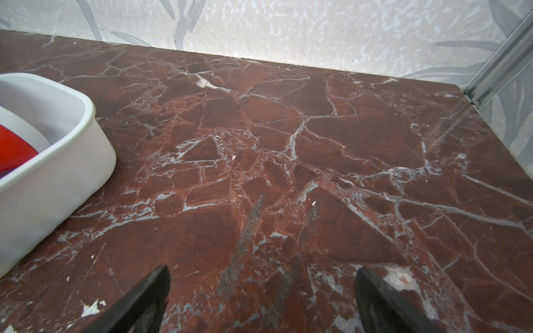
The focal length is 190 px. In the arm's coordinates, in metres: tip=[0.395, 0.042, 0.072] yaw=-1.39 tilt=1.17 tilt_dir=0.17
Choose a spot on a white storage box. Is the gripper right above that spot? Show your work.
White storage box: pixel (48, 186)
Spot straight below the gripper: (259, 296)
Error right in the image ≈ -0.161 m
Error up in the image ≈ 0.058 m
Image right, in the arm's axes = (cos(yaw), sin(yaw)) = (cos(-1.39), sin(-1.39)) = (0.180, -0.984)
Image up, in the arm's axes = (-sin(yaw), cos(yaw)) = (0.984, 0.180)
Move = error right · image right + error up · image up = -0.161 · (0.180, -0.984) + 0.058 · (0.984, 0.180) = (0.028, 0.169) m
Target = tip + move = (0.395, 0.042) + (0.028, 0.169) = (0.423, 0.211) m
Distance to move = √(0.028² + 0.169²) = 0.171 m
Lined up (within 0.02 m)? 0.171 ≥ 0.02, so no
